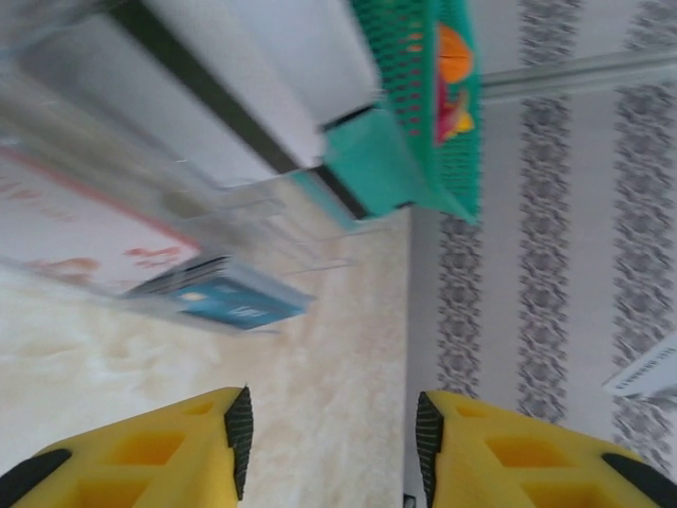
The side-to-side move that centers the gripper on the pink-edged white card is 9.1 centimeters to the left.
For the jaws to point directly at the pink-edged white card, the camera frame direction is up.
